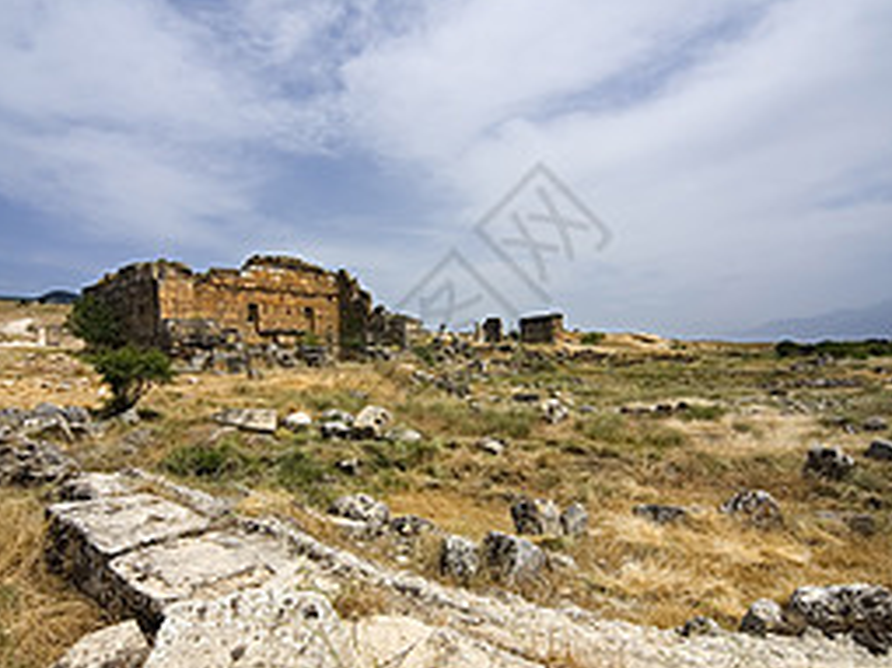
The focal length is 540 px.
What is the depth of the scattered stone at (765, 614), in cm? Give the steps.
Endpoints: (739, 623), (786, 623)
Real size: about 32.6 cm
Apparent size = 786 - 739 = 47 px
Distance from the camera = focal length * real size / apparent size = 540 * 32.6 / 47 = 374.6 cm
